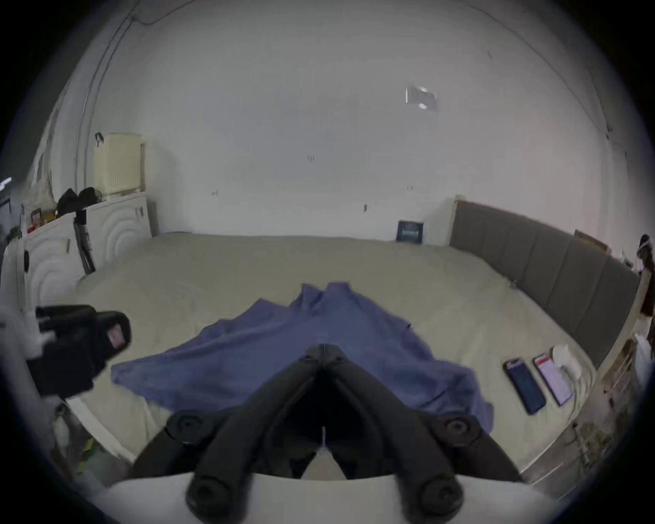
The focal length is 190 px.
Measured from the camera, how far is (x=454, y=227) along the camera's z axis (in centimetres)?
103.7

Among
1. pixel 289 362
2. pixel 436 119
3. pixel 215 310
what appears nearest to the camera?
pixel 289 362

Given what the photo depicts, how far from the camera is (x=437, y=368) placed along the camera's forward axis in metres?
0.27

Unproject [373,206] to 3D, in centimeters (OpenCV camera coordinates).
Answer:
(27.5, -34.1, 112.2)

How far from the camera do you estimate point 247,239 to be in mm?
1032

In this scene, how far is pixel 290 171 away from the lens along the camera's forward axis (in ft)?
3.44

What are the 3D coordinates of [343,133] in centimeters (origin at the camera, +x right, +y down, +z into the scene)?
(9.1, -74.2, 95.7)

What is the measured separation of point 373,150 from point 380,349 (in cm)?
106.0

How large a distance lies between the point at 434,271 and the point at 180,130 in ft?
5.82

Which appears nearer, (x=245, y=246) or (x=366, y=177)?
(x=245, y=246)

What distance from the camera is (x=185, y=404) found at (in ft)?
0.63

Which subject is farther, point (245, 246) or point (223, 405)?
point (245, 246)

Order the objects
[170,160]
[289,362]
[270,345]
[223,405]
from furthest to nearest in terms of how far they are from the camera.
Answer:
[170,160] → [270,345] → [289,362] → [223,405]

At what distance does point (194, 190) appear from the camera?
1.08 m

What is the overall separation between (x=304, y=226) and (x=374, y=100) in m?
0.90

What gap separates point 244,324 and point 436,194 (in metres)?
1.25

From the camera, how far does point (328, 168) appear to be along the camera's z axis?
1.04 meters

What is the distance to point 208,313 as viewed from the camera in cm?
41.2

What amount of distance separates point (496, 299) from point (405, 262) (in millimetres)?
398

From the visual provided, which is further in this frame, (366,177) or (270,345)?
(366,177)

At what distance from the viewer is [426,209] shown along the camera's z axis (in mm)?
1113

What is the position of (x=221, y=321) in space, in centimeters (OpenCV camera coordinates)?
(-24.2, 13.4, 38.6)

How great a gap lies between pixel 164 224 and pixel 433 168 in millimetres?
1991
